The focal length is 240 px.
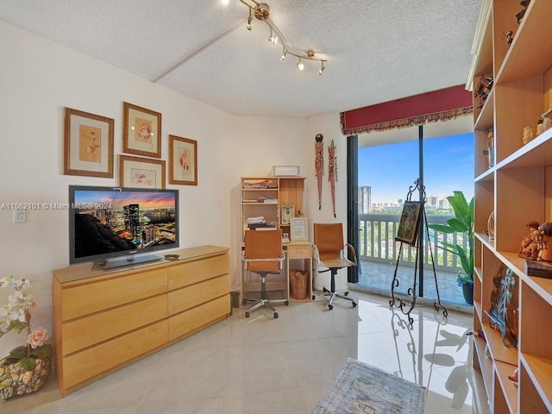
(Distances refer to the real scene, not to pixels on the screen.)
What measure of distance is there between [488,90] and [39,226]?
340 centimetres

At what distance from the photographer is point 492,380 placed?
1278 millimetres

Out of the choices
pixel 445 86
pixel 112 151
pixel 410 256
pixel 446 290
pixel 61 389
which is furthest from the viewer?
pixel 410 256

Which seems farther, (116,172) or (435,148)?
(435,148)

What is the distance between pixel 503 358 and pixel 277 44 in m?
2.52

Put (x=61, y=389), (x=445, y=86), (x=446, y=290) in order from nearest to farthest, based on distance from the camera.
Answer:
(x=61, y=389) < (x=445, y=86) < (x=446, y=290)

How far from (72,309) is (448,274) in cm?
466

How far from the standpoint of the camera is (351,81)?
2.61 metres

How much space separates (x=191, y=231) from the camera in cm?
298

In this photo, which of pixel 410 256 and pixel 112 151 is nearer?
pixel 112 151

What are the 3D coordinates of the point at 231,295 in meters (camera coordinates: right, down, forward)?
(-0.57, 1.13, 3.01)

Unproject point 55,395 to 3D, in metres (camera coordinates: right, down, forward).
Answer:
(-1.54, 1.32, 1.64)

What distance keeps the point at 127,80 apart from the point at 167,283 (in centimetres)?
205

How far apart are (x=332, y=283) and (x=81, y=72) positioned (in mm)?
3529

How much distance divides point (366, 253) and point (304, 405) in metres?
3.20

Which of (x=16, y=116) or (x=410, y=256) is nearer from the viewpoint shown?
(x=16, y=116)

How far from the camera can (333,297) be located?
313cm

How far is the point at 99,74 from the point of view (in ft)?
7.14

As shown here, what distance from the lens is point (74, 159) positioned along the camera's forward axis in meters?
2.03

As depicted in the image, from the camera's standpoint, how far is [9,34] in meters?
1.73

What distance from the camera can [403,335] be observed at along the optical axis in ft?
7.82

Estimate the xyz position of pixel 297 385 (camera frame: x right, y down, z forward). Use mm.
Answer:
(155, 1309, 1724)

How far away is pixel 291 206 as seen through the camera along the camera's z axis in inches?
144
